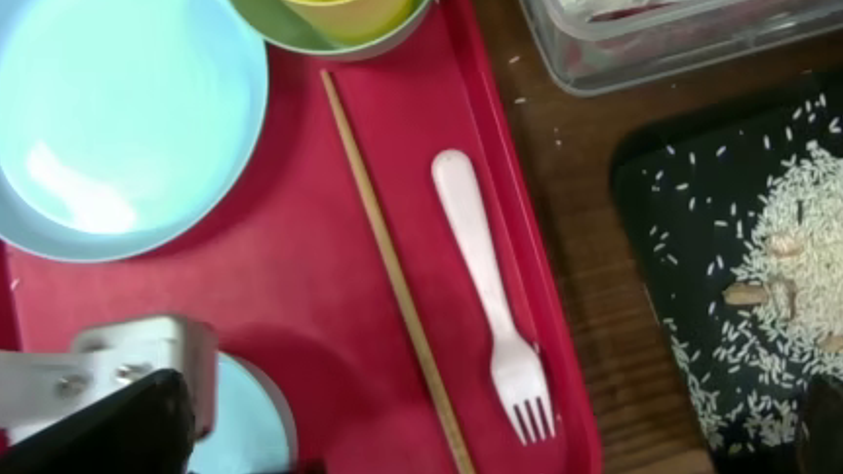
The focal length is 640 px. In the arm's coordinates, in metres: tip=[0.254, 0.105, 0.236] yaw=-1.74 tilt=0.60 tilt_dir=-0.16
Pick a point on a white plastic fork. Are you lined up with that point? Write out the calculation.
White plastic fork: at (520, 377)
Where the gripper would land if lowered vertically: (496, 317)
Gap right in the picture ≈ 0.012 m
Gap up in the picture ≈ -0.029 m
Picture right, in the arm's axes = (cos(yaw), sin(yaw)) = (cos(-1.74), sin(-1.74)) = (-0.168, -0.986)
Picture up, in the arm's axes = (-sin(yaw), cos(yaw)) = (0.986, -0.168)
Move = gap right × picture right + gap up × picture up = 0.012 × (-0.168, -0.986) + (-0.029) × (0.986, -0.168) = (-0.031, -0.007) m
New position = tip + move = (0.254, 0.105) + (-0.031, -0.007) = (0.223, 0.098) m
Distance to move = √((-0.031)² + (-0.007)²) = 0.032 m
Lined up (within 0.02 m)? 0.032 ≥ 0.02, so no
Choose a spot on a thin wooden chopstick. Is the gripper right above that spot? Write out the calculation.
Thin wooden chopstick: at (414, 328)
Where the gripper would land if lowered vertically: (496, 317)
Gap right in the picture ≈ -0.043 m
Gap up in the picture ≈ -0.006 m
Picture right, in the arm's axes = (cos(yaw), sin(yaw)) = (cos(-1.74), sin(-1.74)) = (-0.168, -0.986)
Picture up, in the arm's axes = (-sin(yaw), cos(yaw)) = (0.986, -0.168)
Move = gap right × picture right + gap up × picture up = -0.043 × (-0.168, -0.986) + (-0.006) × (0.986, -0.168) = (0.001, 0.043) m
New position = tip + move = (0.254, 0.105) + (0.001, 0.043) = (0.255, 0.148) m
Distance to move = √(0.001² + 0.043²) = 0.043 m
Lined up (within 0.02 m)? 0.043 ≥ 0.02, so no
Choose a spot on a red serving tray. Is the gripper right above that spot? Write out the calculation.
Red serving tray: at (272, 272)
Where the gripper would land if lowered vertically: (496, 317)
Gap right in the picture ≈ -0.121 m
Gap up in the picture ≈ 0.022 m
Picture right, in the arm's axes = (cos(yaw), sin(yaw)) = (cos(-1.74), sin(-1.74)) = (-0.168, -0.986)
Picture up, in the arm's axes = (-sin(yaw), cos(yaw)) = (0.986, -0.168)
Move = gap right × picture right + gap up × picture up = -0.121 × (-0.168, -0.986) + 0.022 × (0.986, -0.168) = (0.042, 0.116) m
New position = tip + move = (0.254, 0.105) + (0.042, 0.116) = (0.296, 0.221) m
Distance to move = √(0.042² + 0.116²) = 0.123 m
Lined up (within 0.02 m)? 0.123 ≥ 0.02, so no
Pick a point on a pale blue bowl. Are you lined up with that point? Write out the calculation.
Pale blue bowl: at (98, 106)
Where the gripper would land if lowered vertically: (496, 317)
Gap right in the picture ≈ -0.225 m
Gap up in the picture ≈ 0.114 m
Picture right, in the arm's axes = (cos(yaw), sin(yaw)) = (cos(-1.74), sin(-1.74)) = (-0.168, -0.986)
Picture up, in the arm's axes = (-sin(yaw), cos(yaw)) = (0.986, -0.168)
Move = gap right × picture right + gap up × picture up = -0.225 × (-0.168, -0.986) + 0.114 × (0.986, -0.168) = (0.150, 0.203) m
New position = tip + move = (0.254, 0.105) + (0.150, 0.203) = (0.404, 0.308) m
Distance to move = √(0.150² + 0.203²) = 0.252 m
Lined up (within 0.02 m)? 0.252 ≥ 0.02, so no
